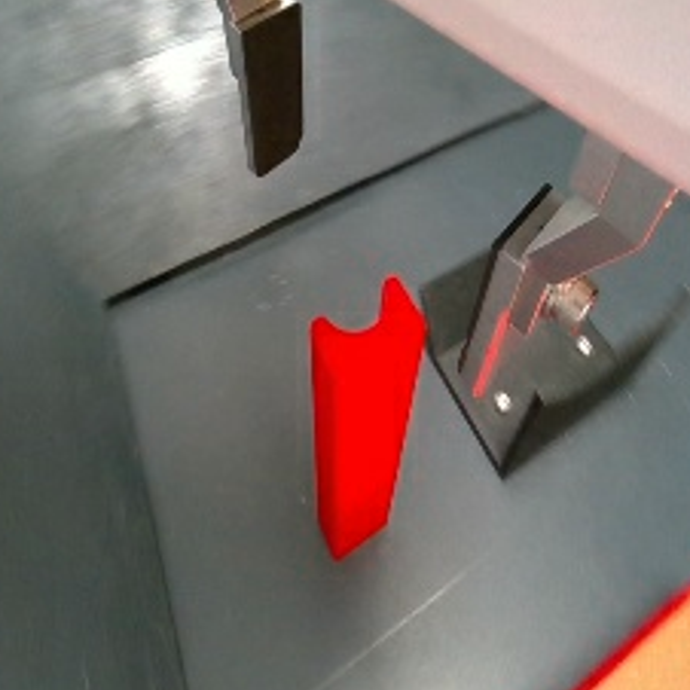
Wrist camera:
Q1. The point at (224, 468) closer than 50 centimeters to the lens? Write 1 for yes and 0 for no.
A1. 1

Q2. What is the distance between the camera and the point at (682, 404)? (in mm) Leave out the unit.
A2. 338

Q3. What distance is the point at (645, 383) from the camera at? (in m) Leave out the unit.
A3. 0.345

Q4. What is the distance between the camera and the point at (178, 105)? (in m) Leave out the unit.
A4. 0.365

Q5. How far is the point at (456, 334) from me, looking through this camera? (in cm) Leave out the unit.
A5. 34.7

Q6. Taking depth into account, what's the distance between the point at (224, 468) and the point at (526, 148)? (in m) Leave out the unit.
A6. 0.361

